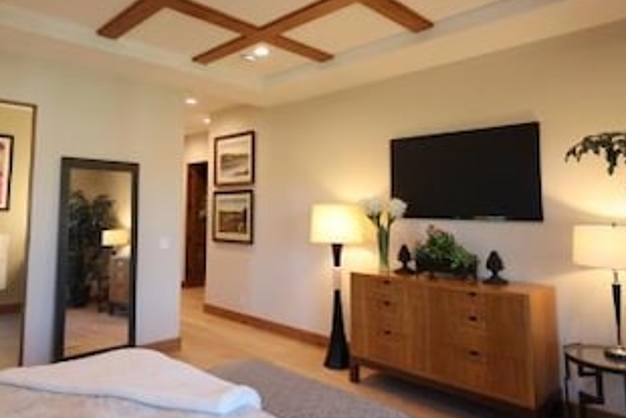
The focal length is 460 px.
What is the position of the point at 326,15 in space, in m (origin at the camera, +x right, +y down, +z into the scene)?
(0.07, -1.38, 3.22)

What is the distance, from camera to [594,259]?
2.80 m

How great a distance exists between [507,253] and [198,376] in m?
2.53

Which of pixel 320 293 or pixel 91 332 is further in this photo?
pixel 320 293

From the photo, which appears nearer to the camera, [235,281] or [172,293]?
[172,293]

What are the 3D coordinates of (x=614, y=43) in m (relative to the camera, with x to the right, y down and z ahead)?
(1.95, -1.10, 3.17)

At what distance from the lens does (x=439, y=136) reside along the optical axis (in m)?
3.94

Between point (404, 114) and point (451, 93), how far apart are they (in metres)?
0.45

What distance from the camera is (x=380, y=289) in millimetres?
3717

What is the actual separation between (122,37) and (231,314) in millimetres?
3532

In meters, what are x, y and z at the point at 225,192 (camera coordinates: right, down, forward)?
(-1.18, -0.23, 5.95)

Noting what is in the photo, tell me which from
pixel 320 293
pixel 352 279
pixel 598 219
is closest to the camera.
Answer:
pixel 598 219

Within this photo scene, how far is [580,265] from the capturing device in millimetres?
3139

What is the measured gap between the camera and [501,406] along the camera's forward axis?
123 inches

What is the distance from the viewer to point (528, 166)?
3.50 m

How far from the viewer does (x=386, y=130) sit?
435cm

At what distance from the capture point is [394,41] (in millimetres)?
3647

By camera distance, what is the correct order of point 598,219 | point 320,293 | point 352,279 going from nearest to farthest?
point 598,219, point 352,279, point 320,293

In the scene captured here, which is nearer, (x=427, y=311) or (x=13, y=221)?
(x=427, y=311)

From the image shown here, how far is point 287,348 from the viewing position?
4772 millimetres

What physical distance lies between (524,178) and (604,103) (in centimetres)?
69

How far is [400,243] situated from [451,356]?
119 centimetres

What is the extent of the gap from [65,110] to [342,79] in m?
2.50
